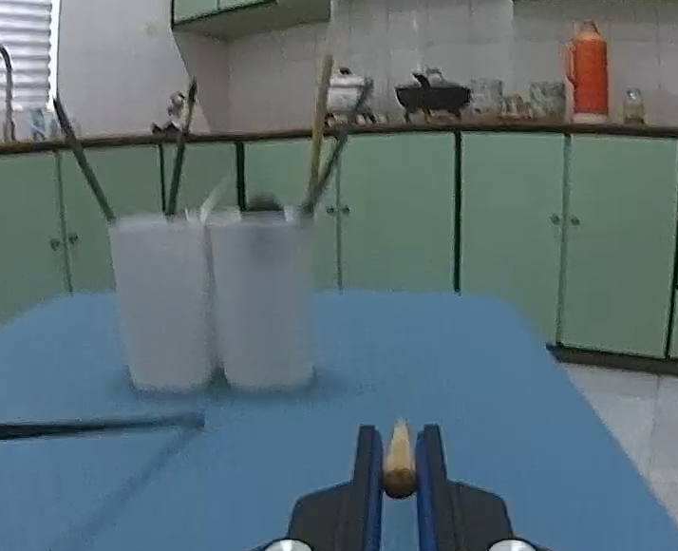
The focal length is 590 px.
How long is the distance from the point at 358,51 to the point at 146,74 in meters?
0.997

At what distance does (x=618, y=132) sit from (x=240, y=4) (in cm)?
168.3

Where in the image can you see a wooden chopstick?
(397, 452)

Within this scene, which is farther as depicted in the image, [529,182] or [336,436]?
[529,182]

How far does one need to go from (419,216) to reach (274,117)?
1230 mm

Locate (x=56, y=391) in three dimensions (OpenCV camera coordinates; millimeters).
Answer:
(-220, 86, 407)

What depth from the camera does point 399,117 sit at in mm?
2539

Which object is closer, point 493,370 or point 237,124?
point 493,370

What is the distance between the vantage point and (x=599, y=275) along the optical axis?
1709 mm

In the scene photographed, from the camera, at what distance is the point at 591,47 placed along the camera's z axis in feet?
5.363

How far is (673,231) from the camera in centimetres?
155.6

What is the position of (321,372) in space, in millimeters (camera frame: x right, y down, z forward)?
(-14, 73, 439)

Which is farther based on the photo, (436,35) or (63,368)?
(436,35)

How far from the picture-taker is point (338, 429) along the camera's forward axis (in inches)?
13.61

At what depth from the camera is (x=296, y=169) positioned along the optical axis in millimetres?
2242

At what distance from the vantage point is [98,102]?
7.605ft

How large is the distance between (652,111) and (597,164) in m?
0.613

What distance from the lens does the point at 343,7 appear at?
2.593m
